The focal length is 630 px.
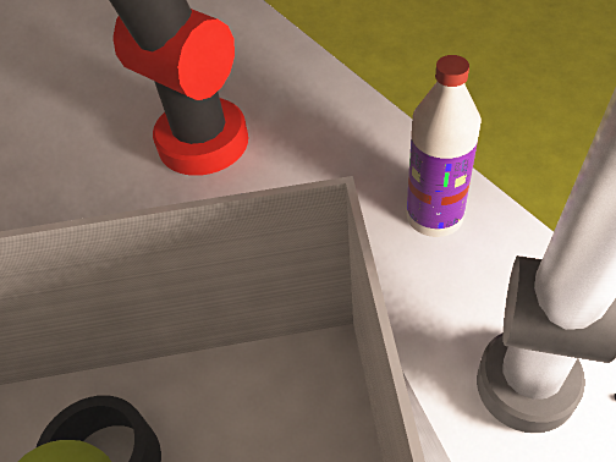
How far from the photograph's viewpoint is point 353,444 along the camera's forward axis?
1.898 ft

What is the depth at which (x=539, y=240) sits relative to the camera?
0.706m

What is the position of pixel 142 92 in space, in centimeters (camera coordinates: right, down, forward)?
(-23.8, -19.9, 92.5)

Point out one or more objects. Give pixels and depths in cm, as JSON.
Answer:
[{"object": "bottle", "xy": [443, 152], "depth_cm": 61.5}]

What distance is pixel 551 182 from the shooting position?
5.405ft

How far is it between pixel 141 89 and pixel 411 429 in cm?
71.5

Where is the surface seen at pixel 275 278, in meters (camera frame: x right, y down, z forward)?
(-0.029, 0.043, 0.572)

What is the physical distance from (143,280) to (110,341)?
0.106 metres

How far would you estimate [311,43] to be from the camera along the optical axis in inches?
38.06

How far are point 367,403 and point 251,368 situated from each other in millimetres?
122

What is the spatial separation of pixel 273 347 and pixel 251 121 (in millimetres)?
350

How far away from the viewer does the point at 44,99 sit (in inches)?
36.68

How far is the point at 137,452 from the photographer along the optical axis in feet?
1.783

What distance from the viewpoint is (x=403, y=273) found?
2.279ft

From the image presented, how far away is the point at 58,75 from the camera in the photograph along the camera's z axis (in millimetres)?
965
